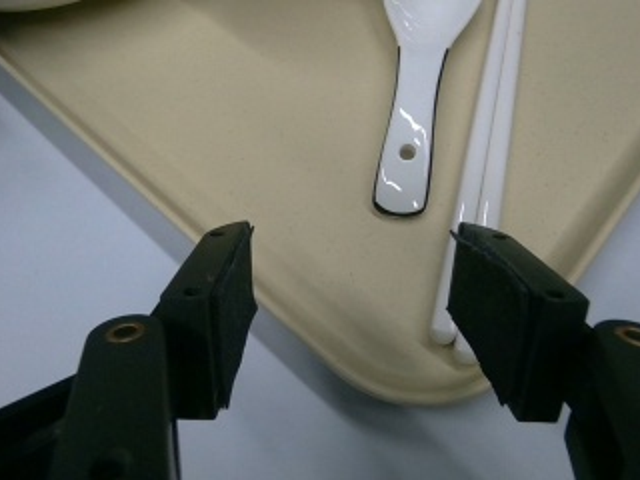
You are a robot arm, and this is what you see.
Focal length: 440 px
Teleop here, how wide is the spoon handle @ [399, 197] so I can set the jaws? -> approximately 0.019 m
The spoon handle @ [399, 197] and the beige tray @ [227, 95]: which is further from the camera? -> the beige tray
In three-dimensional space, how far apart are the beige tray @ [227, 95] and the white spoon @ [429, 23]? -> approximately 0.103 m
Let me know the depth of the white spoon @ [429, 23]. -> approximately 0.206 m
